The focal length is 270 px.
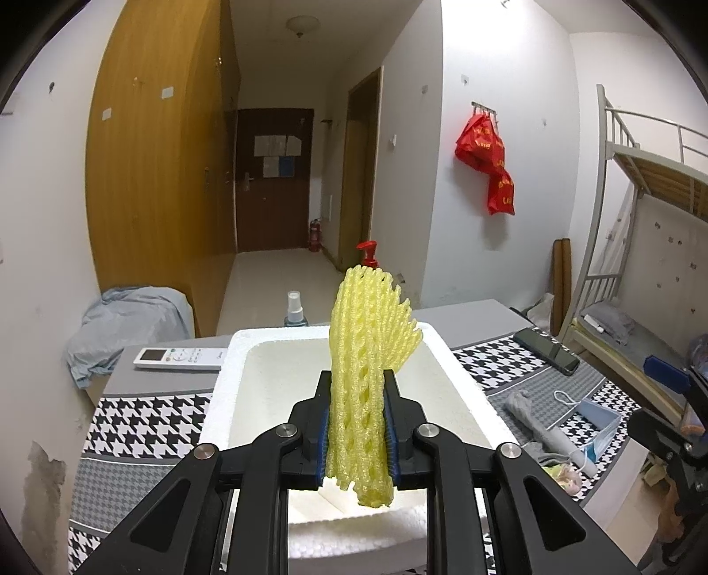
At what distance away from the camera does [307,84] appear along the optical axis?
2.77 m

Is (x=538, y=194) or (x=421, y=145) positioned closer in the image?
(x=421, y=145)

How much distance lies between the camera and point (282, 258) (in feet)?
11.23

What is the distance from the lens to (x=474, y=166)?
4.092 feet

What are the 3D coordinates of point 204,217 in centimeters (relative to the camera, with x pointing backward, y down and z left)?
(-156.3, -60.8, 102.0)

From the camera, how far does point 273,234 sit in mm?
3640

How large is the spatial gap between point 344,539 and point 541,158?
2.23m

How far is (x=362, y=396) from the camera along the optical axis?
0.306 feet

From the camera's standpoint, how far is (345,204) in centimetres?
269.5

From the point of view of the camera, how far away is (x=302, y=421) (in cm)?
8.5

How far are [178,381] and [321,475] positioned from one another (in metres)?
0.41

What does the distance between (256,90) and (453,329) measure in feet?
12.86

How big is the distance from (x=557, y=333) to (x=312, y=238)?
10.480ft

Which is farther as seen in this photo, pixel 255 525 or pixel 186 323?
pixel 186 323

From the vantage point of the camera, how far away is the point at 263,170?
318.4 centimetres

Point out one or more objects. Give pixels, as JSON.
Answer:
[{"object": "yellow foam net", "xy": [367, 354]}]

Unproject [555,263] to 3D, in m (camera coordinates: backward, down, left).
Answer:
(-1.864, -0.383, -1.709)
